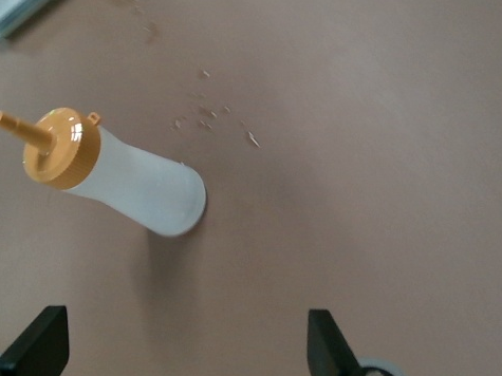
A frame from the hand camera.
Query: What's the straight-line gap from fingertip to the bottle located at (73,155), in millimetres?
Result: 139 millimetres
